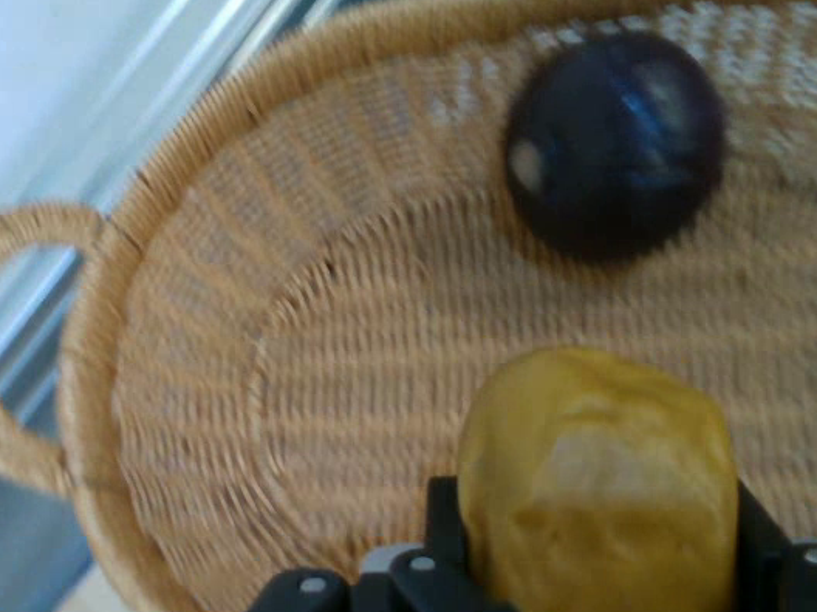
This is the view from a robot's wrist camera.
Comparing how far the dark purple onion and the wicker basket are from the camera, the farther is the wicker basket.
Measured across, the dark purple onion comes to 78 mm.
